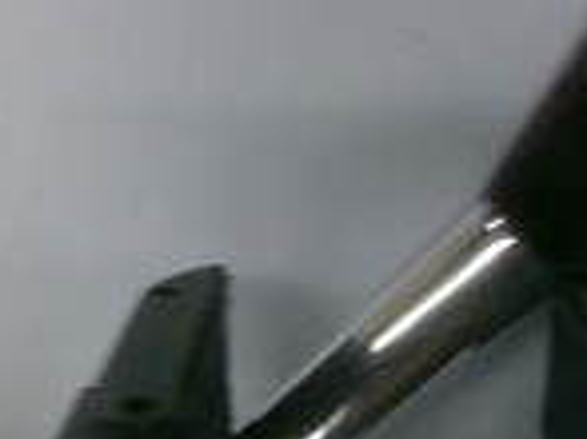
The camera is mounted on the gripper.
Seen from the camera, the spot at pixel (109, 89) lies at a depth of one hundred eighteen millimetres.
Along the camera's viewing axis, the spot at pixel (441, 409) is one hundred twelve millimetres out.
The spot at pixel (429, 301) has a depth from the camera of eighty-eight millimetres.
